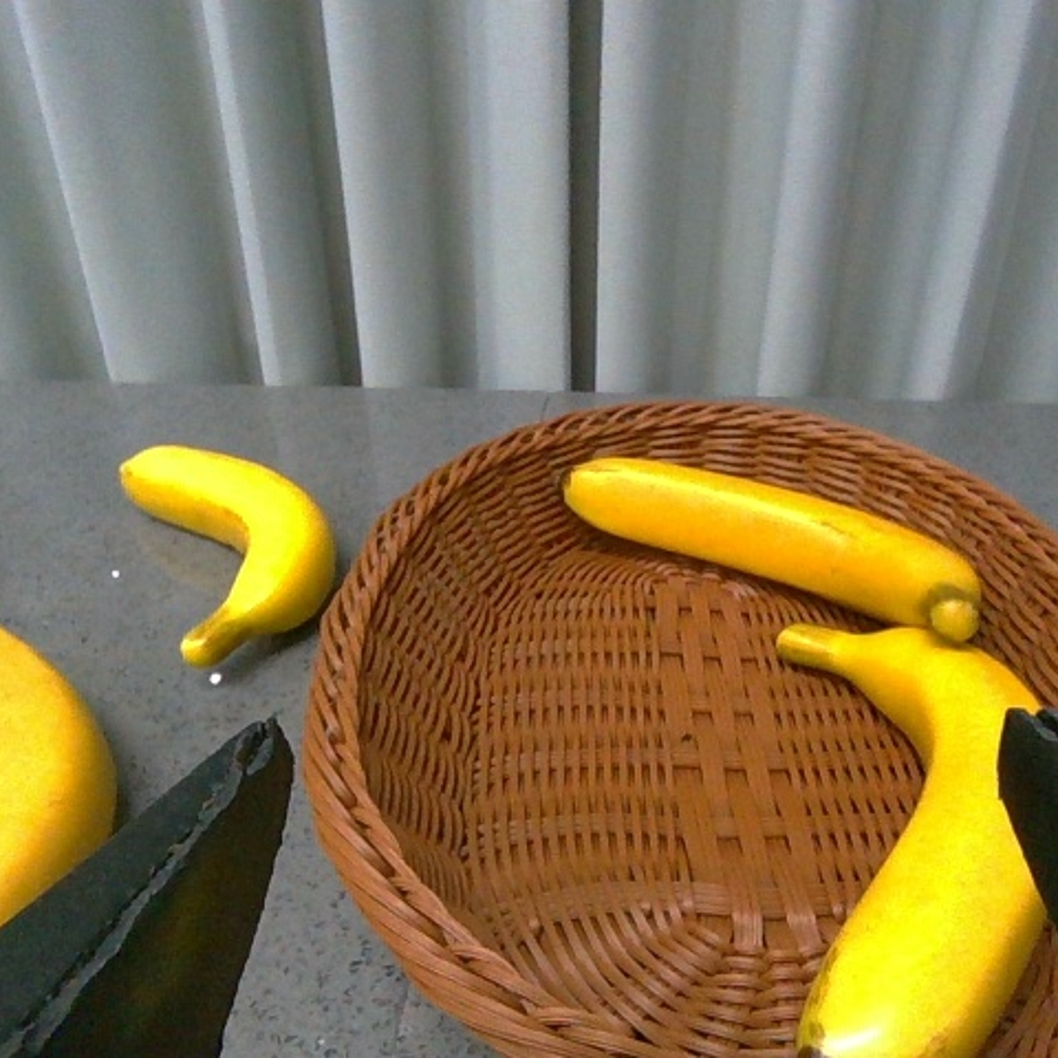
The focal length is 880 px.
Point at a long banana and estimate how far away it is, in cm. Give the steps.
Position in the image: (818, 545)
Edges: (570, 469), (980, 599)
Apparent size = sqrt((980 - 570)^2 + (599 - 469)^2) = 430 px
Physical size: about 17.3 cm
Distance from the camera = focal length * physical size / apparent size = 880 * 17.3 / 430 = 35.4 cm
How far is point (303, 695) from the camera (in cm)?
34.0
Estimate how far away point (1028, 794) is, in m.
0.090
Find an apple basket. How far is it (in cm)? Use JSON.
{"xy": [607, 825], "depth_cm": 27.4}
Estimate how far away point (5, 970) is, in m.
0.063
